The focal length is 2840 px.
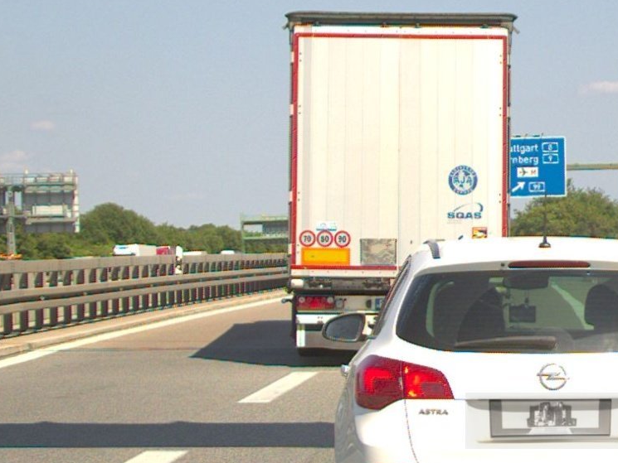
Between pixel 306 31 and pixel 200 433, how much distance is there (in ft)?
37.9

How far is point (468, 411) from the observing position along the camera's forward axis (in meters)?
10.6

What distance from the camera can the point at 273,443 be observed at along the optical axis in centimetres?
2013

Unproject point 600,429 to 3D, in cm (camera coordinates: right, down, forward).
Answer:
(110, 75, 1071)

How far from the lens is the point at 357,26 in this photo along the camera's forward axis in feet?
105

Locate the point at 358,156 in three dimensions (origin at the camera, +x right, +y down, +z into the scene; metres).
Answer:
(0.56, -0.84, 32.31)

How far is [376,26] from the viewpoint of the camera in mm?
32037

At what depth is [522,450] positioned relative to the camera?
1075cm

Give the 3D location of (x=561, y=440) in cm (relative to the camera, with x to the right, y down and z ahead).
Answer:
(95, 79, 1071)

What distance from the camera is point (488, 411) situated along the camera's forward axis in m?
10.6

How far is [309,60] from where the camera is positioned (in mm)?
31750

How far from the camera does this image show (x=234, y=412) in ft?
76.8

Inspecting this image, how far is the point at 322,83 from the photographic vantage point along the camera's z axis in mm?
32104
